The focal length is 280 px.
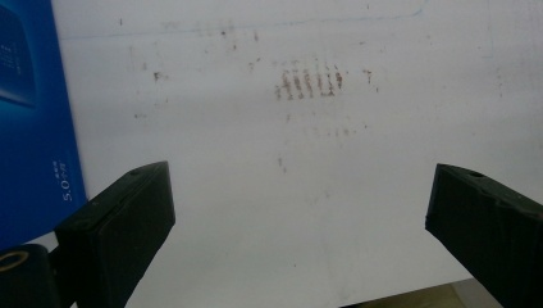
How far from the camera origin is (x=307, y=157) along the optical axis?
28.6 centimetres

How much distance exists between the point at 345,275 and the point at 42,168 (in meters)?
0.287

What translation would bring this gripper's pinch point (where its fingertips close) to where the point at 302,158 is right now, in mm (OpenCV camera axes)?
(22, -3, 171)

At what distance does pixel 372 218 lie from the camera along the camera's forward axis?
298 millimetres

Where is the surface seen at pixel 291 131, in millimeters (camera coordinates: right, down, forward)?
(20, -23, 282)

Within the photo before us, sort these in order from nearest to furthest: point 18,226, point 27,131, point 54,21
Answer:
point 18,226 < point 27,131 < point 54,21

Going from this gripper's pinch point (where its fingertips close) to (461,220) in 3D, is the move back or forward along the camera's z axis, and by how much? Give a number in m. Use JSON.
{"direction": "back", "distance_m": 0.033}

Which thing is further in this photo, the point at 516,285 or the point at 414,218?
the point at 414,218

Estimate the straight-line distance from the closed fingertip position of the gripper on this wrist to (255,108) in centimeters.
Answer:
17.3

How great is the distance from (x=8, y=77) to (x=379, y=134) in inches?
12.28

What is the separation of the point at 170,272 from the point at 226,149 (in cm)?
13.0

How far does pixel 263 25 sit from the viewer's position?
276mm

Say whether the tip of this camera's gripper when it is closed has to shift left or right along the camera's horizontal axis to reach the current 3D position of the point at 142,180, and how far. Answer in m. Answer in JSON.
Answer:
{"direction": "left", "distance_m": 0.047}

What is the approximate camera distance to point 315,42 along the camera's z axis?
0.285m

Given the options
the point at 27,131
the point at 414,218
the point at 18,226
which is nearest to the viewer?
the point at 18,226

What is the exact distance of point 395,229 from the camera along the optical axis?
0.303 metres

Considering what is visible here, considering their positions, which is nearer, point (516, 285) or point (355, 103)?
point (516, 285)

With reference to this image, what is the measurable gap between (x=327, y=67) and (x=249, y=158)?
0.124 meters

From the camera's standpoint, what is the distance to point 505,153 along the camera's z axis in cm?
32.3

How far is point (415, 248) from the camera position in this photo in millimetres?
307

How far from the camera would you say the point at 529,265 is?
0.203 ft

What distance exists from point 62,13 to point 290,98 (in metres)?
0.221

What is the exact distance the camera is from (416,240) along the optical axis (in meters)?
0.307

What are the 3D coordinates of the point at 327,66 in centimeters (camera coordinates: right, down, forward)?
(5.7, -9.1, 28.7)

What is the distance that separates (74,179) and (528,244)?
28.7 centimetres

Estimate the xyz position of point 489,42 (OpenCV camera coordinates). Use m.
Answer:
(0.250, -0.128, 0.317)
